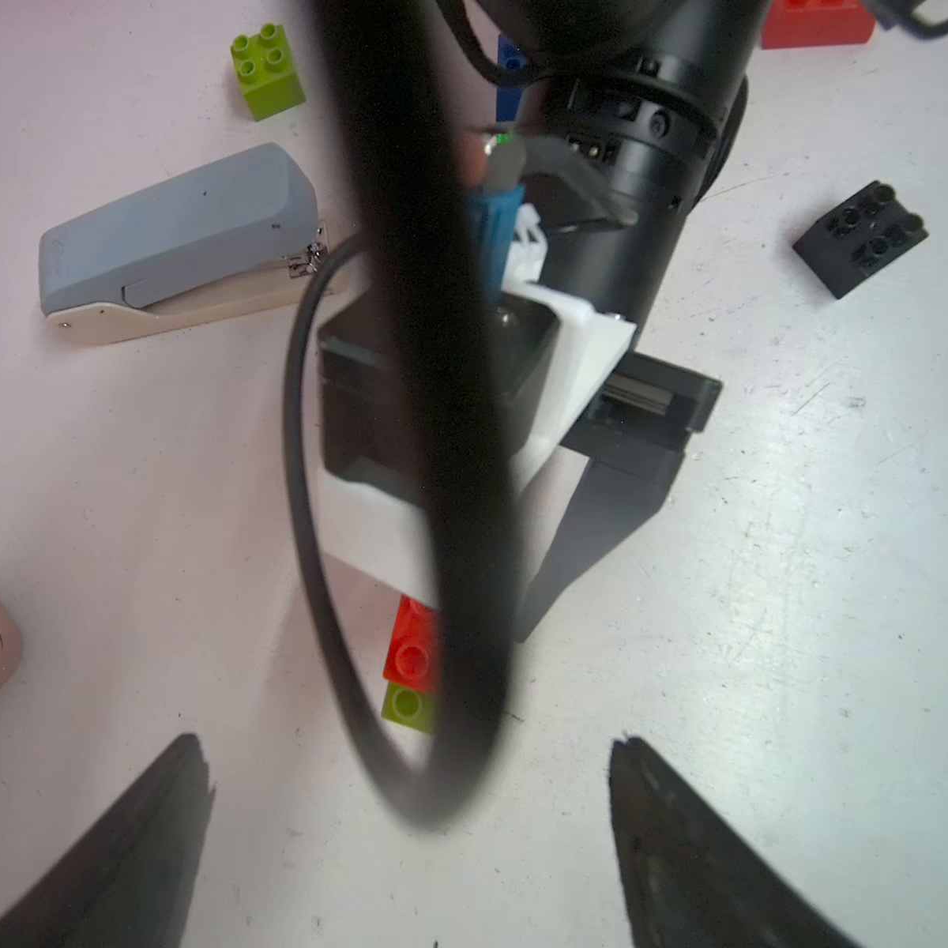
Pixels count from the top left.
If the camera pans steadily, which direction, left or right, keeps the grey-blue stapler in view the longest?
left

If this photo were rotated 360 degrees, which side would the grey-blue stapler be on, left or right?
left

